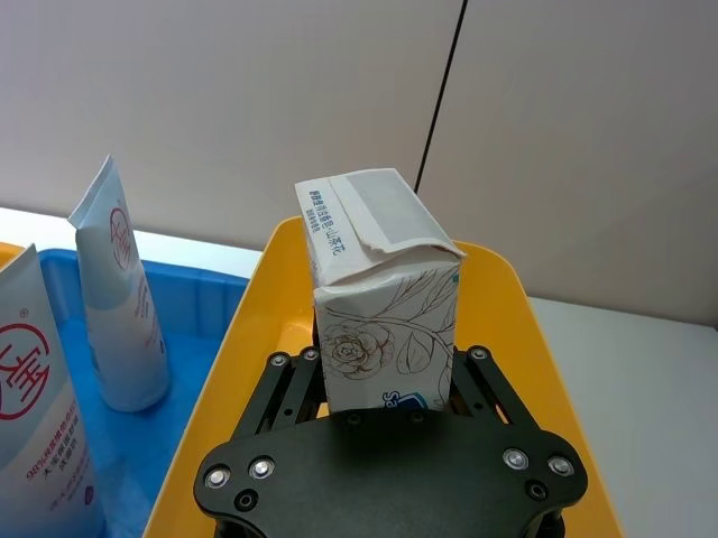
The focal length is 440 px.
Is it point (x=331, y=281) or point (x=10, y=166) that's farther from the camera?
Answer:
Point (x=10, y=166).
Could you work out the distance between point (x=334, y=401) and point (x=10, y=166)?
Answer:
55.1 centimeters.
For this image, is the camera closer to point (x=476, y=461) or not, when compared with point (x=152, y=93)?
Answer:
Yes.
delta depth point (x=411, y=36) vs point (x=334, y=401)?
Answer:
27.9 centimeters.
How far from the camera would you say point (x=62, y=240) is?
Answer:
47.4 centimeters.
